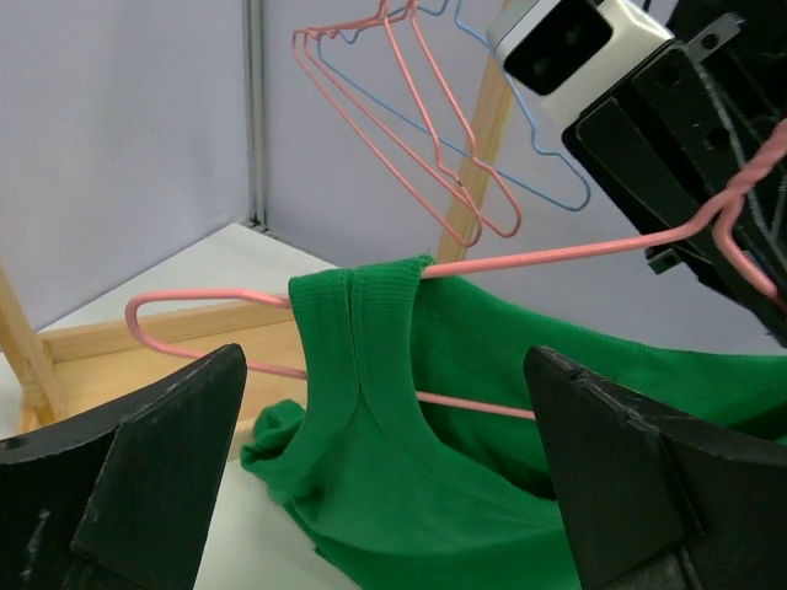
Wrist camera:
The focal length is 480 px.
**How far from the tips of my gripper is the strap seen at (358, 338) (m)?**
~0.038 m

